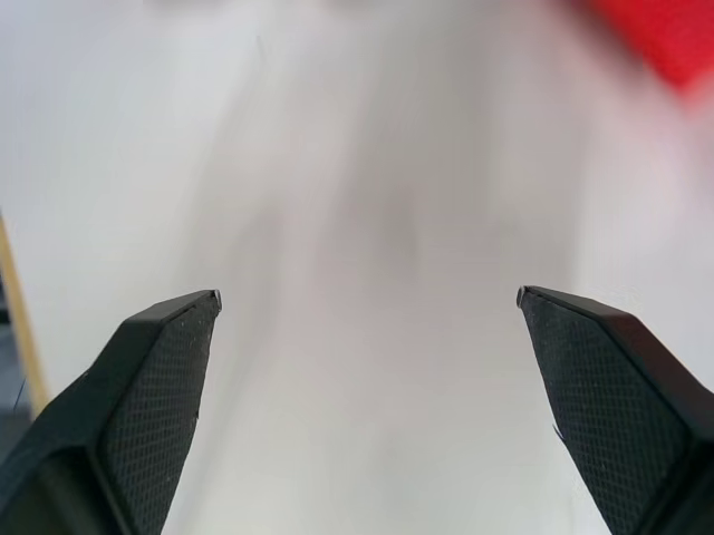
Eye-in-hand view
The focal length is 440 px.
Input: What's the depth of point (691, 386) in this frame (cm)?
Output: The camera is 6.1 cm from point (691, 386).
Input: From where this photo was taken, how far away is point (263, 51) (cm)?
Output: Maybe 18.5 cm.
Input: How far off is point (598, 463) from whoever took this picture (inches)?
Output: Somewhere near 2.8 in.
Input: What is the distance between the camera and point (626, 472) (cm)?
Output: Looks like 6.5 cm.
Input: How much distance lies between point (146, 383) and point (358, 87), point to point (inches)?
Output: Close to 5.7 in.
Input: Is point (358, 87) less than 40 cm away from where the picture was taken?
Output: Yes
